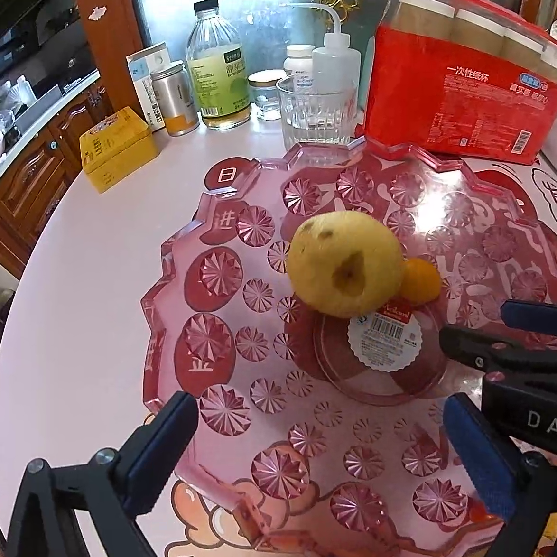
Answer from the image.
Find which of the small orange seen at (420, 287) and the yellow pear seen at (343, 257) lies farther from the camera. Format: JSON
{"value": "small orange"}
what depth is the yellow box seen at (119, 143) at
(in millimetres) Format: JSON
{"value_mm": 264}
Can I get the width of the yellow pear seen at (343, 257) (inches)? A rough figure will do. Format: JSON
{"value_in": 3}
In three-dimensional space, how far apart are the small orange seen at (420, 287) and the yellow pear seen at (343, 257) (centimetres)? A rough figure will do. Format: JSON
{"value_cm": 7}
